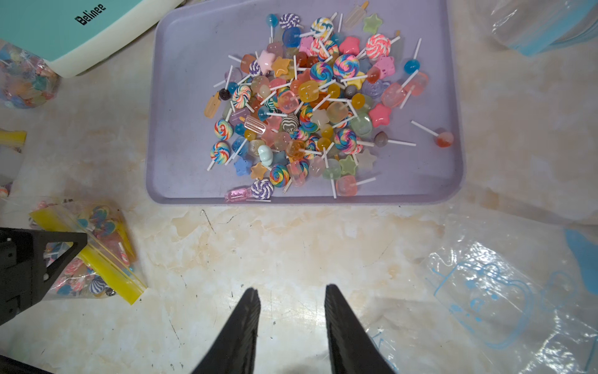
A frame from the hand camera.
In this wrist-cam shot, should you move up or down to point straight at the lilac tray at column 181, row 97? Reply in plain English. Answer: It has to go up to point at the lilac tray at column 181, row 97.
